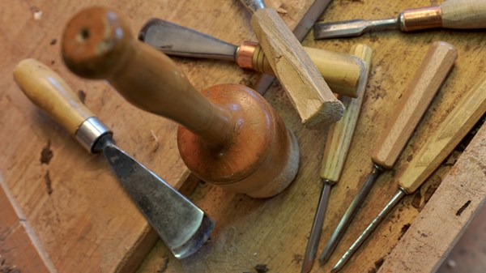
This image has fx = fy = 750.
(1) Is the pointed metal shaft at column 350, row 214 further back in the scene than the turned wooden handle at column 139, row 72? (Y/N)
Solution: Y
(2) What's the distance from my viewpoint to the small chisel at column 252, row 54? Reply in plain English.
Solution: Around 0.720 m.
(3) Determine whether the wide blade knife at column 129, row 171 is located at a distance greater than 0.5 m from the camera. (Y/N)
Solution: Y
